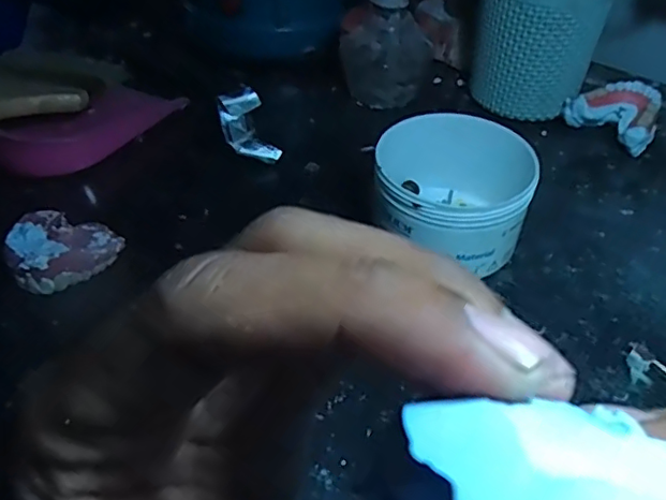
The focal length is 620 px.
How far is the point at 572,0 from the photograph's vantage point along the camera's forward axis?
42.4cm

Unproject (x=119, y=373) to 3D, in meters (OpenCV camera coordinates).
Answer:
(-0.031, 0.018, 0.091)

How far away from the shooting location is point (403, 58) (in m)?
0.475

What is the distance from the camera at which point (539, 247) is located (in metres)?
0.391

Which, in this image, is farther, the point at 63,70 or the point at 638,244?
the point at 63,70

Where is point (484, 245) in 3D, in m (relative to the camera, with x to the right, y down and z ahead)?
(0.084, -0.003, 0.348)

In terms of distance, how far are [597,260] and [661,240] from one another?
52 mm

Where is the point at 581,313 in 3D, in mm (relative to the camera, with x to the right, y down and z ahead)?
(143, 37, 358)

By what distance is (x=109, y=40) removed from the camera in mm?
601

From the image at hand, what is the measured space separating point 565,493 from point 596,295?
335mm

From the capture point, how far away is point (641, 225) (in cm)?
41.1

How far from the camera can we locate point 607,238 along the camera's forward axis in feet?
1.312

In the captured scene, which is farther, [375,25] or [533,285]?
[375,25]

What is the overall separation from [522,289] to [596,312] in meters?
0.043

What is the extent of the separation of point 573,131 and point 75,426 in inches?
18.56

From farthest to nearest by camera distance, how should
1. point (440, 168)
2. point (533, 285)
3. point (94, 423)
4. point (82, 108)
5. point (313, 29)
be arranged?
point (313, 29), point (82, 108), point (440, 168), point (533, 285), point (94, 423)

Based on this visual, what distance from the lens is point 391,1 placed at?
45.8cm

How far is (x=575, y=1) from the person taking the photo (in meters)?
0.424

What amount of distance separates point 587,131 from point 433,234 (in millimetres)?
223

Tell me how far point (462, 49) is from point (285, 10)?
0.520ft

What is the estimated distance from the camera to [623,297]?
1.197 ft

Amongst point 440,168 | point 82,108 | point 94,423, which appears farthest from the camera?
point 82,108
